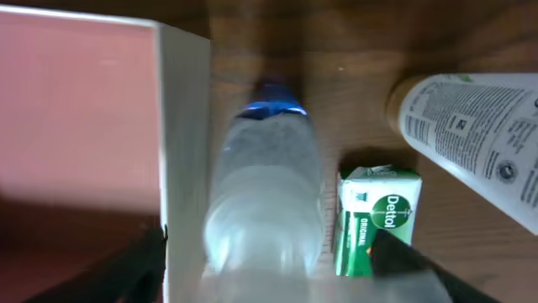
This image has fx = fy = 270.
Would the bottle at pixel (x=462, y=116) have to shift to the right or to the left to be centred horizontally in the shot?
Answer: left
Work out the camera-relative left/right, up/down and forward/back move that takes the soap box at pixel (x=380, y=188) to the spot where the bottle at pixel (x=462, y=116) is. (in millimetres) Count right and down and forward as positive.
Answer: (6, -41, -71)
